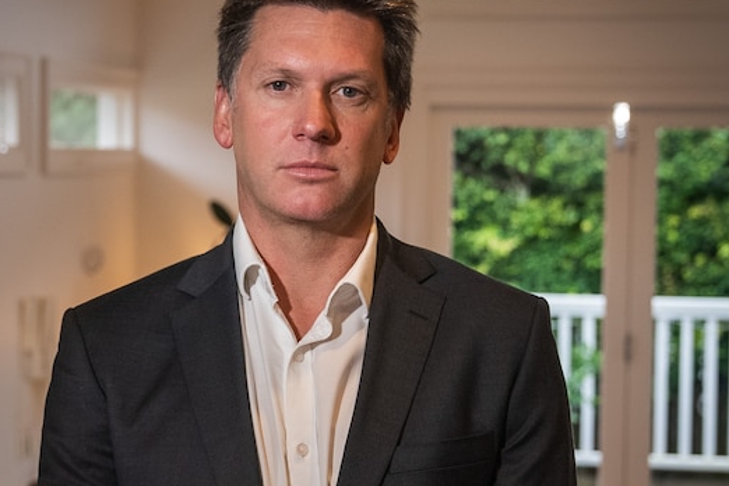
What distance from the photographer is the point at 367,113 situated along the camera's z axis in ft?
5.28

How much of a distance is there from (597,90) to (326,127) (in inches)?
207

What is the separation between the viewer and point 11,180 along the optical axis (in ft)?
19.0

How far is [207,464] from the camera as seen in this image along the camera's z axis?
1602 mm

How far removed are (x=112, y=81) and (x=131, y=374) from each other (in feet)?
17.3

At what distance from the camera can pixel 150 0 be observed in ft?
23.1

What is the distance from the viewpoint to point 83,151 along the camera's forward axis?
6434 millimetres

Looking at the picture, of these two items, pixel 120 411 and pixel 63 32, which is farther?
pixel 63 32

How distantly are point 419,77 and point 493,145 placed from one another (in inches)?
17.6

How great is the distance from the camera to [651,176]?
677cm

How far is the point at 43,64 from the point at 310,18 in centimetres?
462

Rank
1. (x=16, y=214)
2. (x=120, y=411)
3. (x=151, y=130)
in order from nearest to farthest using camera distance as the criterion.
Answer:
1. (x=120, y=411)
2. (x=16, y=214)
3. (x=151, y=130)

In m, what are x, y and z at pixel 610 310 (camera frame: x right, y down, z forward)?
(1.08, 0.30, 6.79)

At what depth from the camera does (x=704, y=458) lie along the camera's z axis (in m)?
6.75

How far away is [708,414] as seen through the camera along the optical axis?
675 cm

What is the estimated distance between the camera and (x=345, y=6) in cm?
161

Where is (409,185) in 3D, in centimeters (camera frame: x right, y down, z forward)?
(20, -25, 681)

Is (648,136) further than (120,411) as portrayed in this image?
Yes

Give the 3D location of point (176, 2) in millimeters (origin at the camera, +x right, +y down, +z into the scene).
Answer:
(-853, -1093, 6994)

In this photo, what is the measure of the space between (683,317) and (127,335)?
538 cm

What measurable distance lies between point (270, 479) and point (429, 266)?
30cm

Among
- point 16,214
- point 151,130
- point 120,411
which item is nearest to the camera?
point 120,411

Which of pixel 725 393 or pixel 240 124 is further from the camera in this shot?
pixel 725 393
